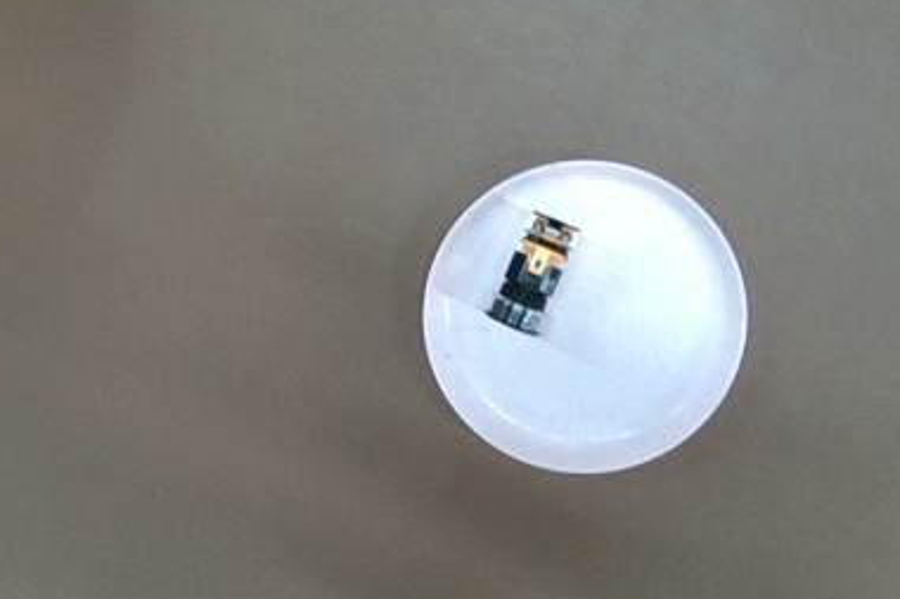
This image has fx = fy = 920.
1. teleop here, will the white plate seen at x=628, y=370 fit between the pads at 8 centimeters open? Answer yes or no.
No
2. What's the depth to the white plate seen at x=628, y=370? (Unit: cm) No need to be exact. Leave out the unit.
55
